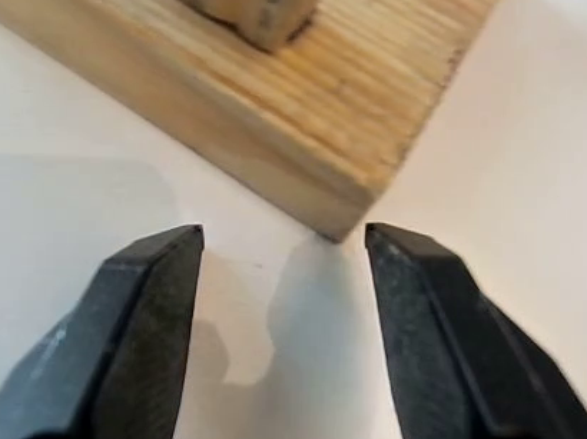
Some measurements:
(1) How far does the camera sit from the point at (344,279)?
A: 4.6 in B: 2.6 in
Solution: A
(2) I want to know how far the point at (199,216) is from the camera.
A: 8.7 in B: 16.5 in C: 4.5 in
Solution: C
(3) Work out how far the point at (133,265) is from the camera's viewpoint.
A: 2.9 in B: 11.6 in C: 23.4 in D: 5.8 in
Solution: A
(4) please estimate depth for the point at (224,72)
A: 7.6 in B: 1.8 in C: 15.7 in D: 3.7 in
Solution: D
